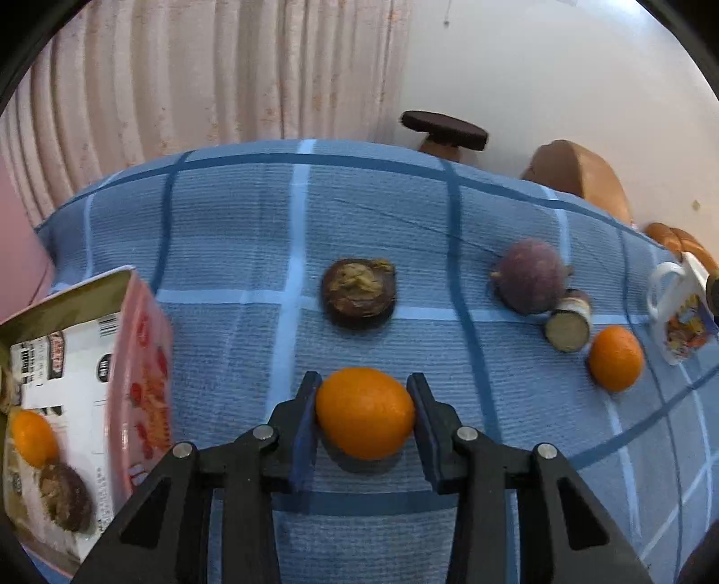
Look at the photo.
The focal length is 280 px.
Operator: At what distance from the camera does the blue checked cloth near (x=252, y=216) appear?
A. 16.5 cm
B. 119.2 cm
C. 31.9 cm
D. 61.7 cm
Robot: A
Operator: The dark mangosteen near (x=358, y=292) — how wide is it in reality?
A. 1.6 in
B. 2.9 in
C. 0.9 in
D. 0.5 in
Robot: A
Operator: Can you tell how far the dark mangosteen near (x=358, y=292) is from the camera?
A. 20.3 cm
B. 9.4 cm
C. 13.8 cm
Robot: C
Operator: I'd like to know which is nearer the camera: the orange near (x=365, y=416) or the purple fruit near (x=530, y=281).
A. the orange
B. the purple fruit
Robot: A
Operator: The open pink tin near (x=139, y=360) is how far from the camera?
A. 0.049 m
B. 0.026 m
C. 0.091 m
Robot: C
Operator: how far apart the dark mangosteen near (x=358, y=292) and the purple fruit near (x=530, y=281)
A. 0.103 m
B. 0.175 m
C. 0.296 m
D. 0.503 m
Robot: A
